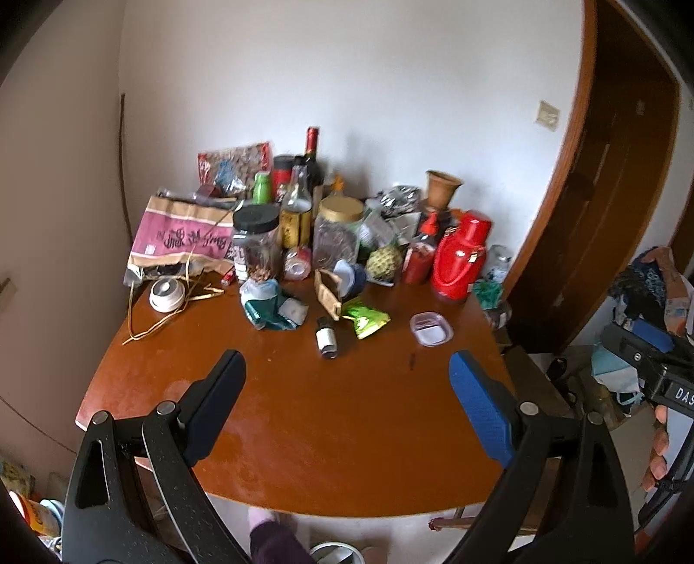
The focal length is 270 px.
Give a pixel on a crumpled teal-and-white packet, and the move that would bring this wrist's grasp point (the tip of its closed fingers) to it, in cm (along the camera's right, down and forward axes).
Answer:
(271, 304), offset (-12.9, 0.7, 30.6)

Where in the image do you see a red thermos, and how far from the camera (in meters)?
[460, 256], 0.500 meters

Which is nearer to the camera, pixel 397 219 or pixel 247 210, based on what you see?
pixel 247 210

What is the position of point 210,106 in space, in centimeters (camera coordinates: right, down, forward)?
(-39.6, -49.6, 56.8)

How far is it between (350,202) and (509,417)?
51.8 centimetres

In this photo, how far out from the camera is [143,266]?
0.466 m

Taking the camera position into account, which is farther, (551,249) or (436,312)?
(551,249)

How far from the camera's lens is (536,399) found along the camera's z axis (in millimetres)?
645

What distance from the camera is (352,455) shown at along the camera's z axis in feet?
0.995

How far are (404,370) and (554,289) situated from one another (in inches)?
65.37

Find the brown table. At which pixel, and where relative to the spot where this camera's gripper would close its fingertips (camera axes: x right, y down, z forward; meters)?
(325, 425), offset (-0.031, 0.172, 0.204)

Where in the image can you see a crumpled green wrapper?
[367,320]

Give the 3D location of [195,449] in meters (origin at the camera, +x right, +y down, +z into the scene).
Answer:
(-0.050, 0.056, 0.063)

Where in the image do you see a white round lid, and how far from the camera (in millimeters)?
(166, 294), 429 millimeters

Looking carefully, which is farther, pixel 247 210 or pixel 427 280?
pixel 427 280

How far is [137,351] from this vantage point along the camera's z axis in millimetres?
359

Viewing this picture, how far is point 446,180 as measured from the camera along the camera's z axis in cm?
54.0

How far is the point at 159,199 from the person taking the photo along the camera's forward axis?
1.673ft

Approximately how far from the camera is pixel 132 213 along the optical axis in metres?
0.761

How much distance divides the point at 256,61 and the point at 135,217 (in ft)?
2.401

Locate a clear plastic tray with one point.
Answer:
[430,329]

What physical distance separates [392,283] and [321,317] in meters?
0.198

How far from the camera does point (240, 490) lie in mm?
240
